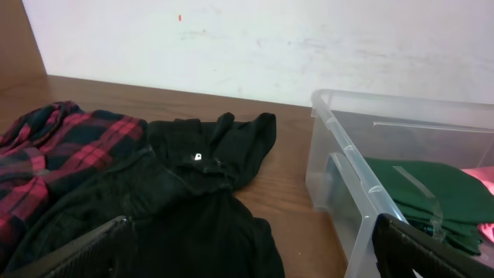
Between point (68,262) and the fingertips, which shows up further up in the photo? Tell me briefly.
In the photo, the fingertips appear further up.
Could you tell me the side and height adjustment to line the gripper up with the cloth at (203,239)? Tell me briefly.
You'd go 39 millimeters left and 101 millimeters down.
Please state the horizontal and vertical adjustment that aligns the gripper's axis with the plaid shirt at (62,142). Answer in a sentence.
It's 242 millimeters left and 74 millimeters down in the gripper's frame.
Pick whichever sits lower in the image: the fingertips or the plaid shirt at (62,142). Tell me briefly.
In the image, the fingertips appear lower than the plaid shirt at (62,142).
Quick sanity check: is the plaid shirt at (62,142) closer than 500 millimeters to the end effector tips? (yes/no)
Yes.
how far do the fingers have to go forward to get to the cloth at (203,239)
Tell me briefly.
It's 87 millimeters.
